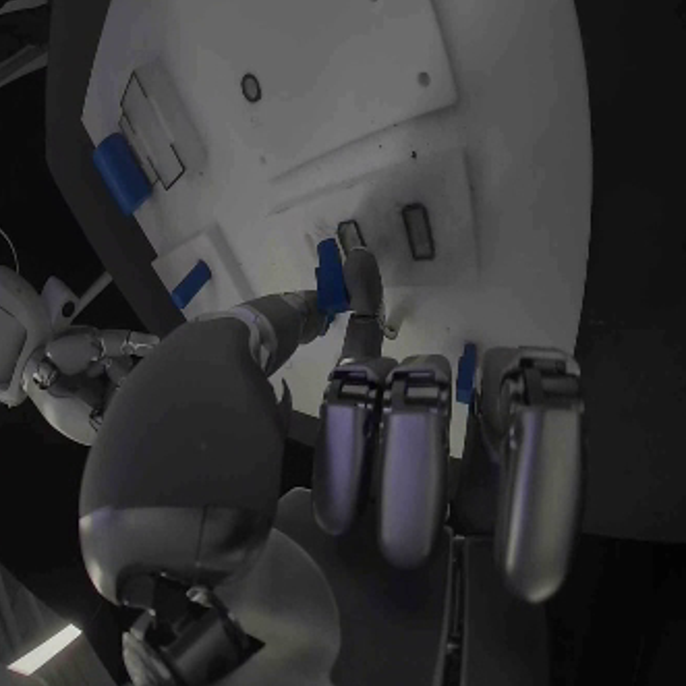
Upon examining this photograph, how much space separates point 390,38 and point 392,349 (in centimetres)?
14.7

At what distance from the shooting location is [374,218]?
13.1 centimetres

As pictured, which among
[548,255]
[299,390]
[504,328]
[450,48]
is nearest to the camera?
[450,48]

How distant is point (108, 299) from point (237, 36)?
126.9 cm

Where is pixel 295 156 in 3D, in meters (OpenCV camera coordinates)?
(-0.022, -0.074, 0.127)

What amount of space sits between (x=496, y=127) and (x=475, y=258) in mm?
46

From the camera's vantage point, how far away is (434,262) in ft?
0.426

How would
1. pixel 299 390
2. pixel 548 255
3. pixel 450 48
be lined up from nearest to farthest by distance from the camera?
pixel 450 48 → pixel 548 255 → pixel 299 390

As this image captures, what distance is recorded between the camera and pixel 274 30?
0.089 metres

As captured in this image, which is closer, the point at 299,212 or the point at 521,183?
the point at 521,183

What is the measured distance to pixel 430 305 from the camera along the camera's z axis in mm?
157

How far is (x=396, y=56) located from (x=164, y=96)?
14.6cm

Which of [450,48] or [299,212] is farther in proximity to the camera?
[299,212]

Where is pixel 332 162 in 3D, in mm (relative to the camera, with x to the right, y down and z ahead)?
(-4, -72, 130)

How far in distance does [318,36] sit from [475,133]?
0.228ft

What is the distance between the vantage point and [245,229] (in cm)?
18.8

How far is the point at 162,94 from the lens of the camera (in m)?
0.126

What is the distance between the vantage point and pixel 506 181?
0.099 meters

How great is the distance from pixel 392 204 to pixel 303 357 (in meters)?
0.162

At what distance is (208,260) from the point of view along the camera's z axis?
8.36 inches

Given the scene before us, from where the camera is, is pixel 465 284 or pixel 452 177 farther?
pixel 465 284

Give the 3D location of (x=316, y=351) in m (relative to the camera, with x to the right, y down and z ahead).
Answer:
(-0.023, 0.006, 0.243)

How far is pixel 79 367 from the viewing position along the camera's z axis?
7.71 inches
